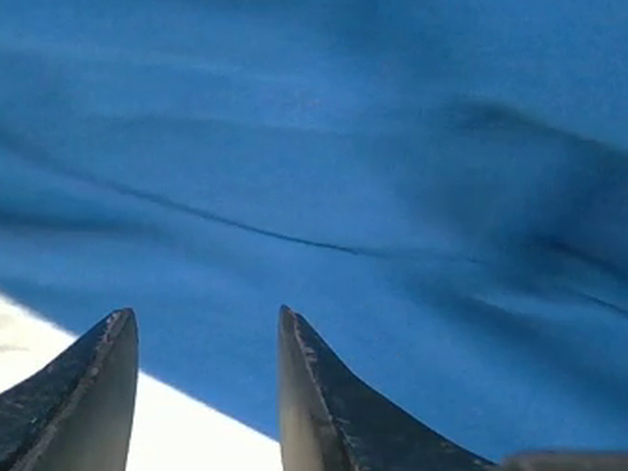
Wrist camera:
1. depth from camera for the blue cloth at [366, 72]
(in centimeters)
18.7 centimeters
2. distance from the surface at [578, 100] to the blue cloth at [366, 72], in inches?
2.0 inches
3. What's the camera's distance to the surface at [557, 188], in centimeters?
18.1 centimeters
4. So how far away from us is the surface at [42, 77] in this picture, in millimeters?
224 millimeters
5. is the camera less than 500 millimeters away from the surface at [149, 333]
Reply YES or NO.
YES
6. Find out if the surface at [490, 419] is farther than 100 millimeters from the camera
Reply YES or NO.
YES
